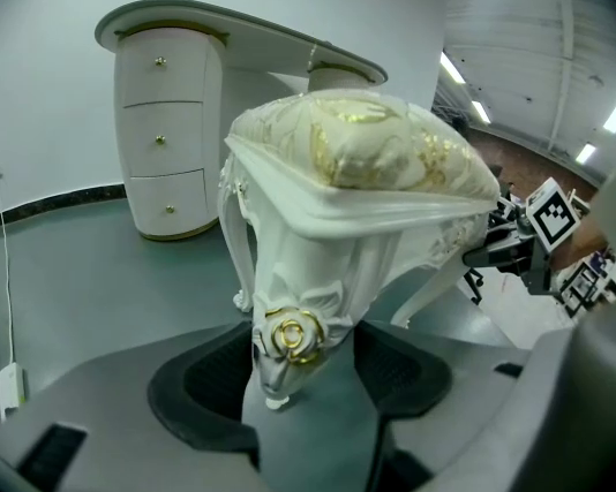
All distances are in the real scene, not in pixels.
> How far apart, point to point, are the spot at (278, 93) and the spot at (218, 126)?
617 mm.
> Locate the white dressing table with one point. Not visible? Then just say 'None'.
(171, 127)
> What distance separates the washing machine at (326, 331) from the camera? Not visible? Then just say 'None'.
None
